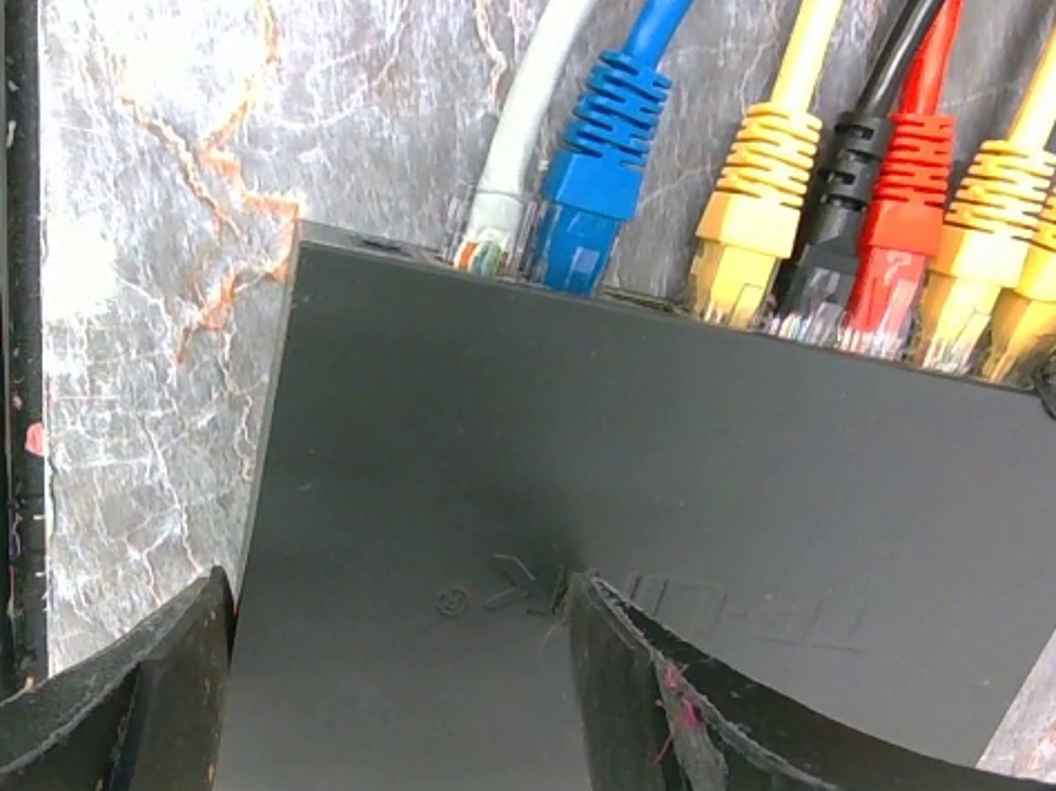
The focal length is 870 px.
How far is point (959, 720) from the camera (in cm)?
17.7
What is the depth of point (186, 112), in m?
0.14
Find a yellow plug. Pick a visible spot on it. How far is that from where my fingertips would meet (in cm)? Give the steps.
Where the fingertips would meet: pixel (401, 602), depth ≈ 14.9 cm
Yellow plug: pixel (745, 232), depth ≈ 14.6 cm
Forward = object depth - fingertip depth = 14.6 - 14.9 = -0.3 cm
Right of the fingertips ≈ 5.8 cm
Down from the fingertips ≈ -6.3 cm
Total distance = √(forward² + right² + down²) = √((-0.3)² + 5.8² + (-6.3)²) = 8.6 cm
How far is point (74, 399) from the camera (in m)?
0.15
